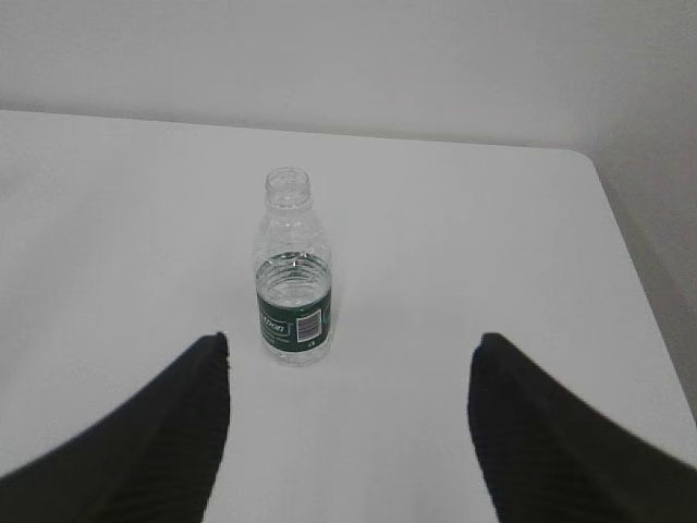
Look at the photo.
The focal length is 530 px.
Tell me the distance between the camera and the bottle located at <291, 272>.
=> ~38.1 centimetres
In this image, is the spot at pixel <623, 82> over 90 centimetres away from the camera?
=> no
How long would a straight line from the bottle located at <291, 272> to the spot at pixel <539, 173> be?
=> ~39.9 centimetres
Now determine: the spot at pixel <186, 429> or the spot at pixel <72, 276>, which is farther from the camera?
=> the spot at pixel <72, 276>
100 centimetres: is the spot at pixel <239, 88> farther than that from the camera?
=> no
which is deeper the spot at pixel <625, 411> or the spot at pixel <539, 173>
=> the spot at pixel <539, 173>
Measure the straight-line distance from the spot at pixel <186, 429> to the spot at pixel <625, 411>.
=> ~41.4 centimetres
